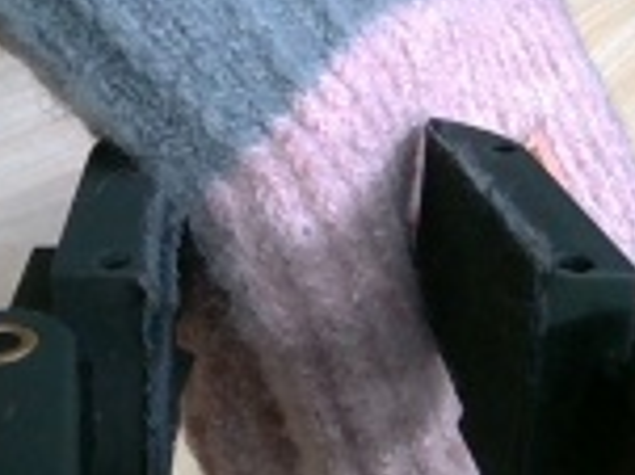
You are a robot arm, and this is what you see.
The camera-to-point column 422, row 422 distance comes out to 0.10 metres.
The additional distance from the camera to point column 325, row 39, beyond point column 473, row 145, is 0.03 metres.
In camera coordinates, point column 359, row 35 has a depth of 0.12 metres.
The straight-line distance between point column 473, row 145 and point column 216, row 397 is 0.04 metres.
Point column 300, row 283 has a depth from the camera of 0.09 metres.
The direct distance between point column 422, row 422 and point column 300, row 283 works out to 0.02 metres.
